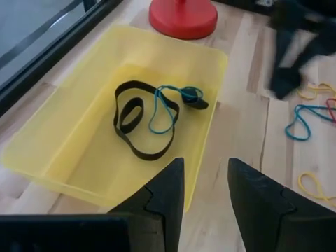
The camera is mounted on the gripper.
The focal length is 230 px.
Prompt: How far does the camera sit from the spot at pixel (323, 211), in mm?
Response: Approximately 56 mm

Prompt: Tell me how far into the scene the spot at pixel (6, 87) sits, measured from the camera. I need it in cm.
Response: Approximately 33.8 cm

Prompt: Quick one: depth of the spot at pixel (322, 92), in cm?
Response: Approximately 39.0 cm

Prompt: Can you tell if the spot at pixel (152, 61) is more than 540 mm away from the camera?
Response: No

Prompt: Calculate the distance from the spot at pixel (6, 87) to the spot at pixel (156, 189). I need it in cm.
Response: Approximately 35.5 cm

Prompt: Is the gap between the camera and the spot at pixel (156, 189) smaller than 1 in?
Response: No

